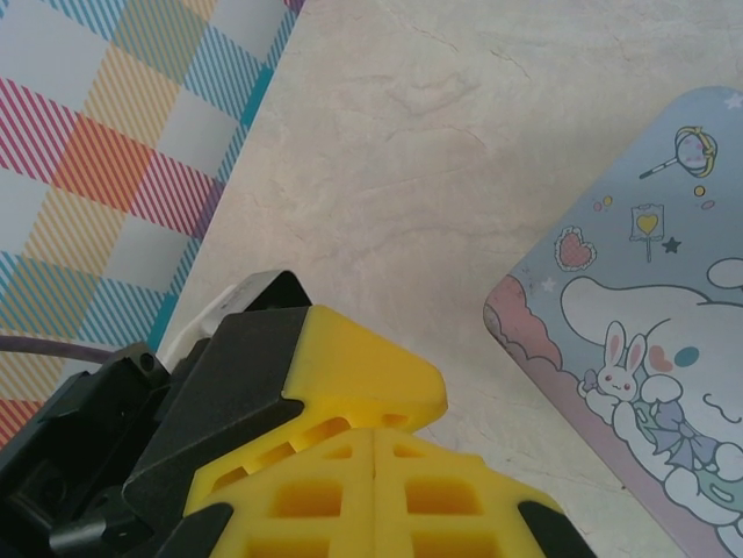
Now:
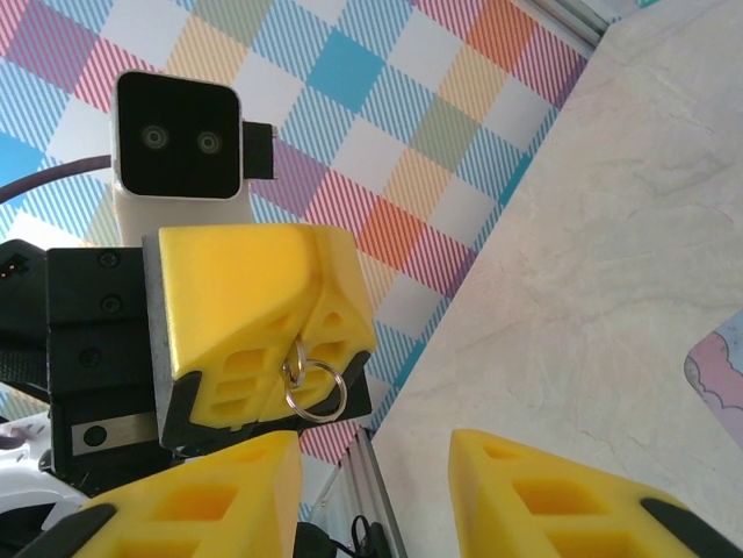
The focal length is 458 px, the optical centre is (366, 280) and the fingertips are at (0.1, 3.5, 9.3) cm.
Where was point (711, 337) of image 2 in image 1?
[506, 281]
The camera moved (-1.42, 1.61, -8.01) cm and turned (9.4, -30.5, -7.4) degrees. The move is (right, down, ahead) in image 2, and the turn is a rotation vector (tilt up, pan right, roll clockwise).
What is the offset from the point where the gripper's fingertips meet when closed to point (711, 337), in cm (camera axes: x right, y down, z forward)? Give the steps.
Match in image 1: (506, 281)
Lens distortion: small
Corrected for the turn = (506, 281) rotated by (-9.4, 30.5, 7.4) degrees = (865, 423)
Shift in x = 865 − 711 = 154 px
Pixels from centre = 865 − 366 = 499 px
Depth = (focal length × move right − pixels from centre × move ahead) / shift = (458 × (-1.42) − 499 × (-8.01)) / 154 = (-650.36 − (-3996.99)) / 154 = 3346.63 / 154 = 21.7 cm
Right of the camera ≈ 16.6 cm
Down from the camera ≈ 2.7 cm
From the fingertips = (right, down, depth) − fingertips = (16.6, 2.7, 21.7) − (0.1, 3.5, 9.3) = (16.5, -0.8, 12.4) cm
Between the fingers? no
